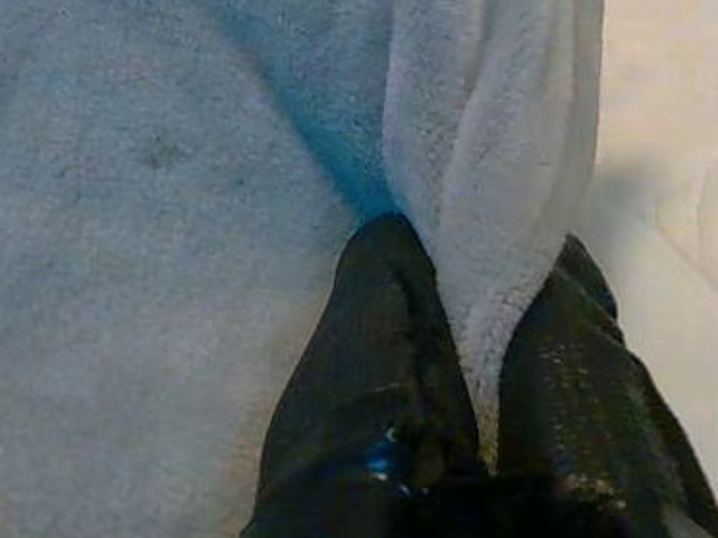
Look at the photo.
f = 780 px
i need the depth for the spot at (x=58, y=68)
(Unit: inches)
4.0 inches
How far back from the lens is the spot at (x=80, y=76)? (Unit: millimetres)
101 millimetres
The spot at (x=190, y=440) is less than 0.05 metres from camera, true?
nope
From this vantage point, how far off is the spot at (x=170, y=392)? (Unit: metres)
0.089 metres
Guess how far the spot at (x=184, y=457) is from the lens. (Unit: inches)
3.3 inches
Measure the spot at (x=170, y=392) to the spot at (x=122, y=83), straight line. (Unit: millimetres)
41 millimetres
